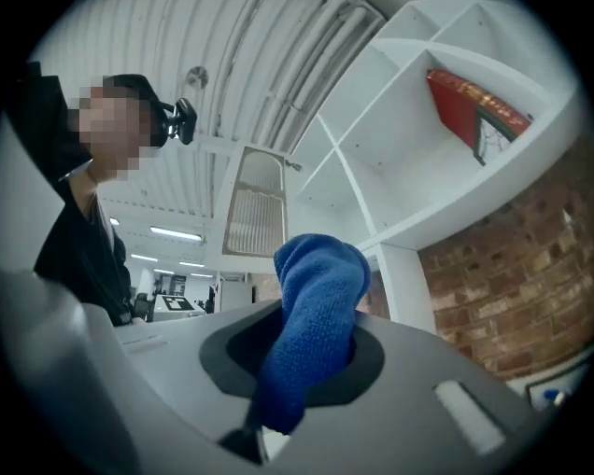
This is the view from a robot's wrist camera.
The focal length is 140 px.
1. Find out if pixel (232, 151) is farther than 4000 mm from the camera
no
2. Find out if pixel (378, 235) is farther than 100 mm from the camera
yes
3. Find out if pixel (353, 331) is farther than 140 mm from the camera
no
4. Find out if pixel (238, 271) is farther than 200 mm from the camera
yes
